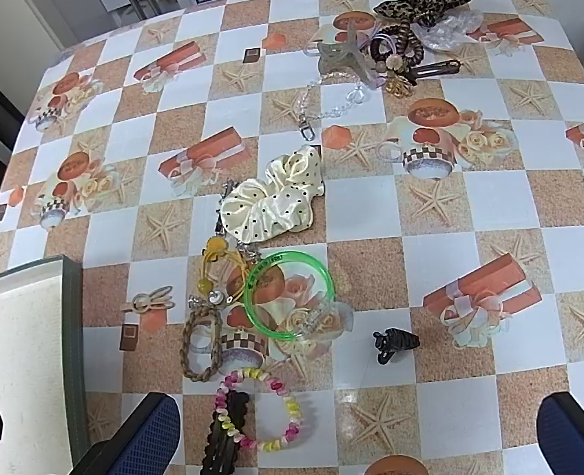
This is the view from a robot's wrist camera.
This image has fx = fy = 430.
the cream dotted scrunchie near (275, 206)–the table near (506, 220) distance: 20.7 centimeters
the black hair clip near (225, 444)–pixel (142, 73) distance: 46.3 centimeters
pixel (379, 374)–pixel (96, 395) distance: 26.8 centimeters
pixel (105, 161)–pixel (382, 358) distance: 38.3 centimeters
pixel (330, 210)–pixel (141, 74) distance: 33.9 centimeters
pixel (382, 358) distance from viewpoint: 31.8 centimeters
